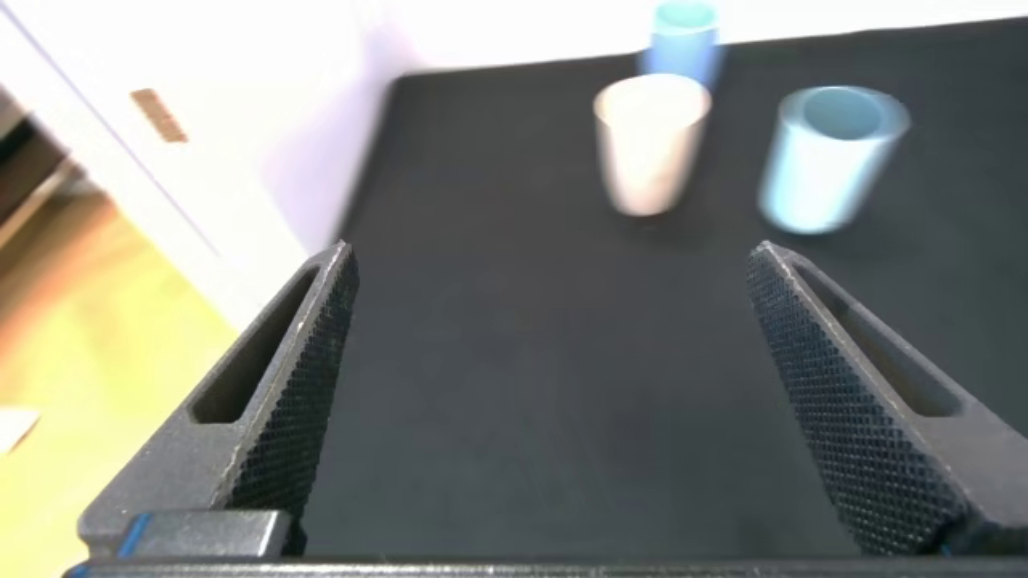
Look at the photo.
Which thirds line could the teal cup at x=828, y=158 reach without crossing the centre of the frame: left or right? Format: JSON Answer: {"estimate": "right"}
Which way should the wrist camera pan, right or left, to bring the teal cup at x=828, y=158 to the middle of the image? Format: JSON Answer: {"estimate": "right"}
